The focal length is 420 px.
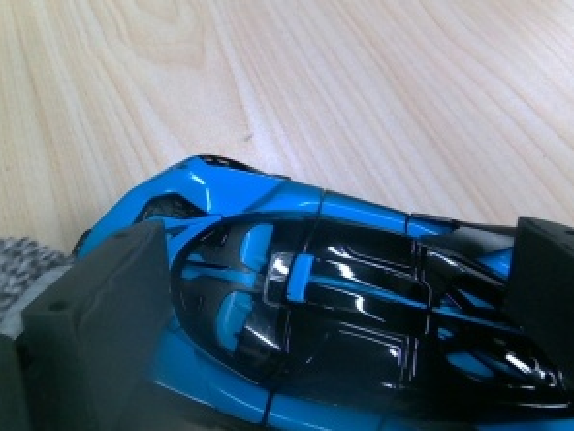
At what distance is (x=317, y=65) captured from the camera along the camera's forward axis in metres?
0.175

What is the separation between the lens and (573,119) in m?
0.164

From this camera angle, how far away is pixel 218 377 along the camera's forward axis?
0.308ft

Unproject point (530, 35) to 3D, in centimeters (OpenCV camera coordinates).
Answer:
(11.1, -8.2, 18.8)

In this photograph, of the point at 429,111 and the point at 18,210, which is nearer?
the point at 18,210

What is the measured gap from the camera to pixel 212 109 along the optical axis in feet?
0.532

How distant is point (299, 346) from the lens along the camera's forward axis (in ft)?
0.301

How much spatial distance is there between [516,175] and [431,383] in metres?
0.096

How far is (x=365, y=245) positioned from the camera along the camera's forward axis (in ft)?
0.330

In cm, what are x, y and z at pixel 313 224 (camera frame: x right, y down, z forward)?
(0.7, 0.2, 10.8)

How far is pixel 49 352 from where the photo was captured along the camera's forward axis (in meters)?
0.060

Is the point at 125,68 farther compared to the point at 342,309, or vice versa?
the point at 125,68

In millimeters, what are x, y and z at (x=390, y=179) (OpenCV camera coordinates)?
(37, -13, 149)

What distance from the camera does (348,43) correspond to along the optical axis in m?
0.182

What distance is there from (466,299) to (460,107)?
9.9cm

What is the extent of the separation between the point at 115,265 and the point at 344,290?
0.153 feet

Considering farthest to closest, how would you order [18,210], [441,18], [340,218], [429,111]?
[441,18]
[429,111]
[18,210]
[340,218]

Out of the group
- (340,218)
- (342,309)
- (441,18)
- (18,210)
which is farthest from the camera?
(441,18)

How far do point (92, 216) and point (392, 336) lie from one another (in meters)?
0.103

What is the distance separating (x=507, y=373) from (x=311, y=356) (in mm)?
43

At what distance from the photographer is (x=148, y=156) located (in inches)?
5.96

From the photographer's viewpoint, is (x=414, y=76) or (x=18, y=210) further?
(x=414, y=76)

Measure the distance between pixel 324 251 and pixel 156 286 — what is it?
1.50 inches
